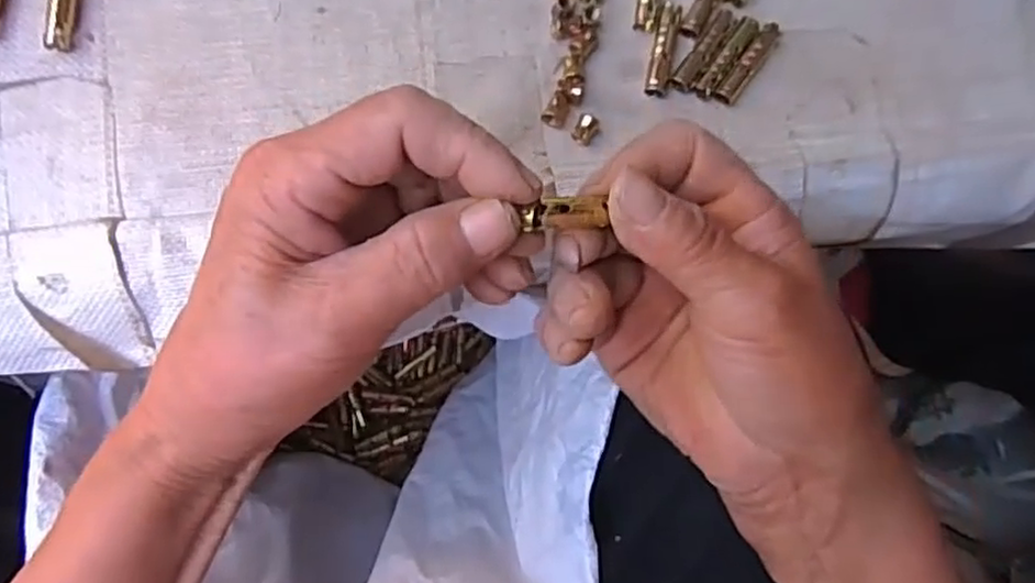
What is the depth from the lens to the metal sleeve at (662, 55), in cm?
31.3
